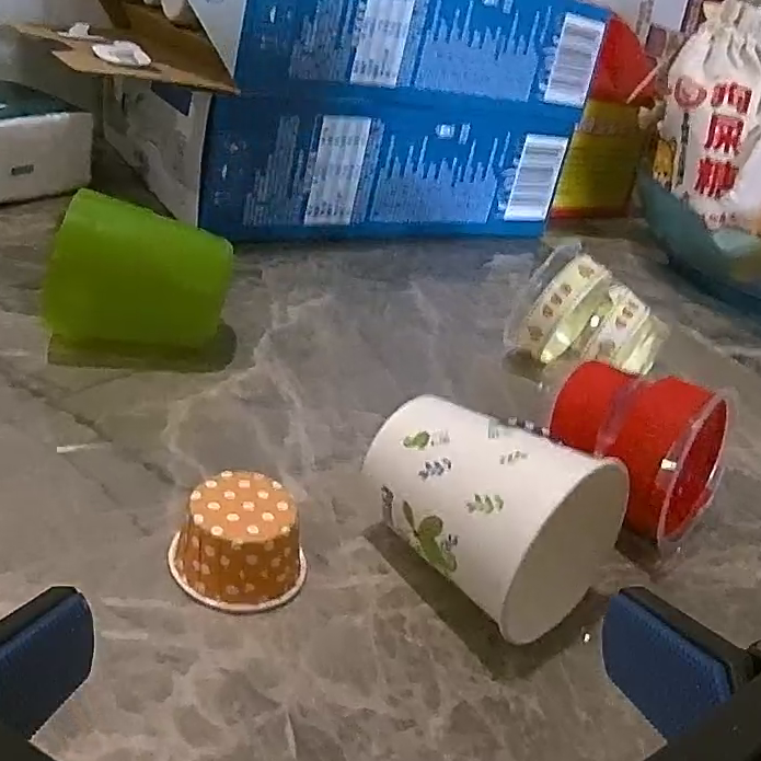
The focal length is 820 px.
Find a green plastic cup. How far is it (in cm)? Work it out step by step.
Location: (136, 277)
Edge pixels: (122, 347), (152, 211)
Apparent size = sqrt((152 - 122)^2 + (347 - 211)^2) = 139 px
Physical size: about 6.7 cm
Distance = focal length * physical size / apparent size = 820 * 6.7 / 139 = 39.5 cm
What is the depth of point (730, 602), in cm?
31.7
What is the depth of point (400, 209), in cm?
58.0
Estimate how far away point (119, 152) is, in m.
0.602
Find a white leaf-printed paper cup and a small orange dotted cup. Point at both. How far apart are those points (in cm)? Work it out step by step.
White leaf-printed paper cup: pixel (512, 514), depth: about 25.3 cm
Small orange dotted cup: pixel (233, 553), depth: about 26.4 cm
Gap in the image plane: about 9.0 cm
Depth gap = 26.4 - 25.3 = 1.1 cm
Straight-line distance = sqrt(gap in the image plane^2 + depth gap^2) = sqrt(9.0^2 + 1.1^2) = 9.1 cm
